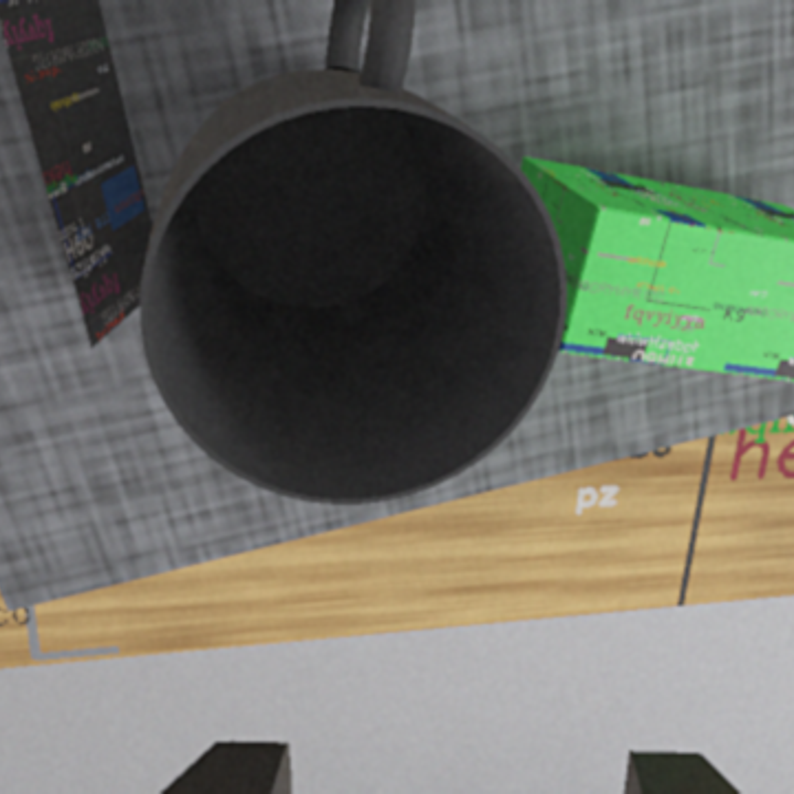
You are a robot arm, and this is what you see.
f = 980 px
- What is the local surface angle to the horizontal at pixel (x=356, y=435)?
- Approx. 89°.
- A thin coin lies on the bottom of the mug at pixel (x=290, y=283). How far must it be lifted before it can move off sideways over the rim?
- Approx. 11.9 centimetres.
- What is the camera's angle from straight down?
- Approx. 26°.
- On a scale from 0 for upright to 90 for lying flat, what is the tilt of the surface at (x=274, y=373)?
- Approx. 4°.
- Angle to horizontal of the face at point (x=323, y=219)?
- Approx. 0°.
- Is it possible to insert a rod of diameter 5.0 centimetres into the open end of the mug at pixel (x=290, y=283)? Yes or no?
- Yes.
